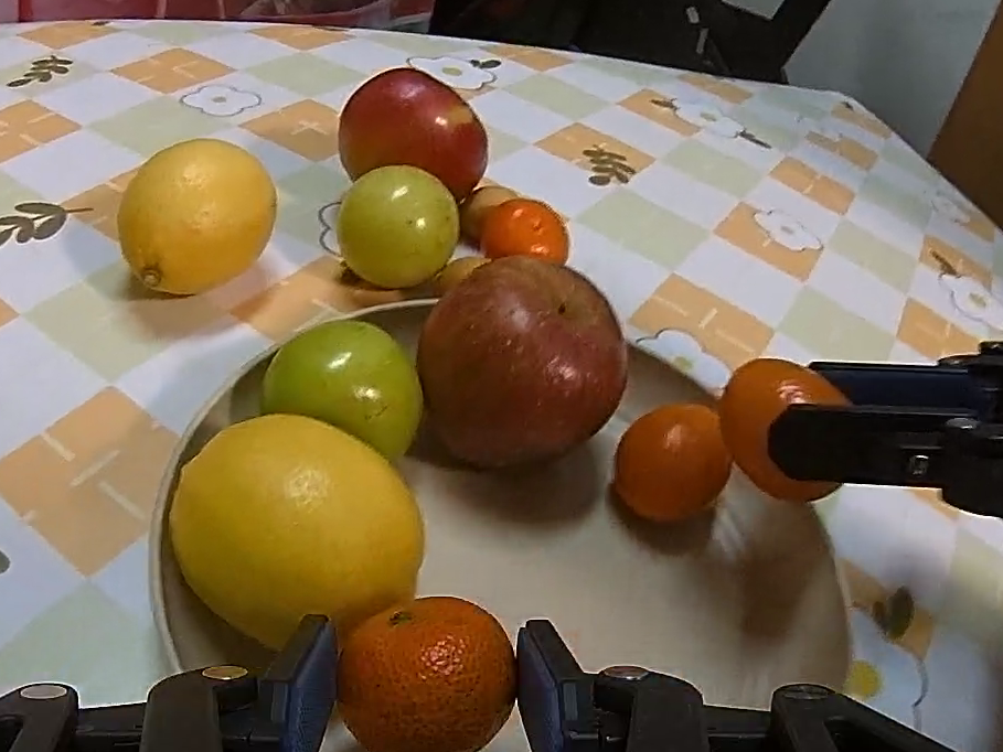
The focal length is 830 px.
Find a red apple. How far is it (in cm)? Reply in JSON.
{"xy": [521, 351], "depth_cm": 22.1}
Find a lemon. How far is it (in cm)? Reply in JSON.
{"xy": [287, 515], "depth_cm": 17.4}
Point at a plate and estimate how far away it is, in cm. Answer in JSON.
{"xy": [728, 600], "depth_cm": 23.7}
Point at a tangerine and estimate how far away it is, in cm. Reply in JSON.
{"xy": [428, 674], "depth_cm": 14.0}
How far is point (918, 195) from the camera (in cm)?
50.5
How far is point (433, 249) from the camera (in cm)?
29.8
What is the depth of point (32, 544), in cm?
21.7
